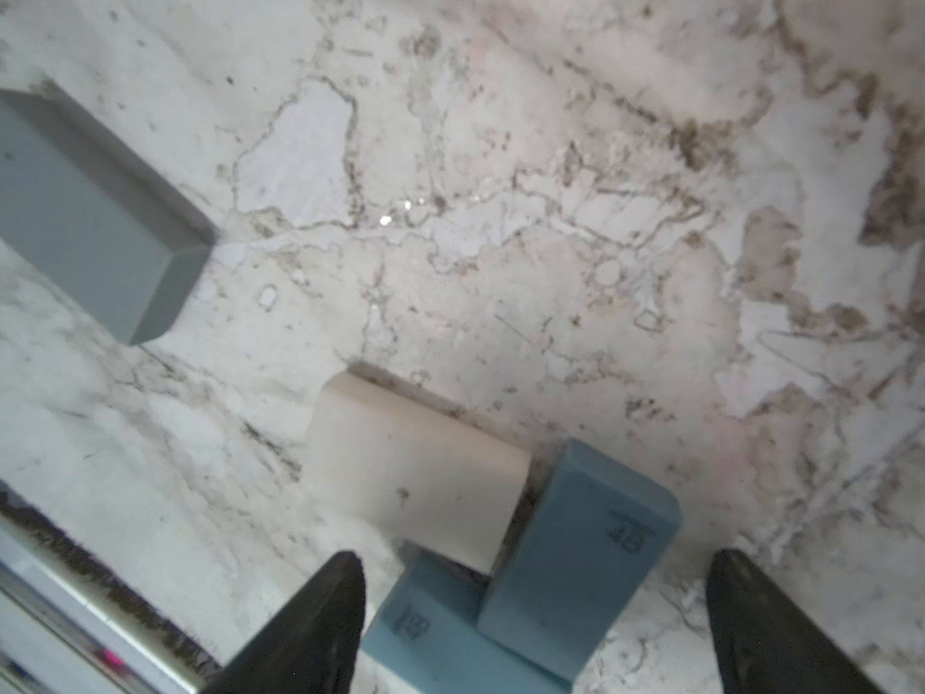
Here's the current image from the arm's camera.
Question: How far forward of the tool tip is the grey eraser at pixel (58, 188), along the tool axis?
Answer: 2.7 centimetres

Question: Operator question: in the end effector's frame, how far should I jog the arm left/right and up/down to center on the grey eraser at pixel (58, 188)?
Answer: left: 9.1 centimetres, up: 7.0 centimetres

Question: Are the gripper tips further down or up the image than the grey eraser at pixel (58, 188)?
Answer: down

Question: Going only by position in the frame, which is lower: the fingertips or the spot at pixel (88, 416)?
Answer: the fingertips

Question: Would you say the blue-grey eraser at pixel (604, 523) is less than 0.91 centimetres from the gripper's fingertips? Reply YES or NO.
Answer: NO

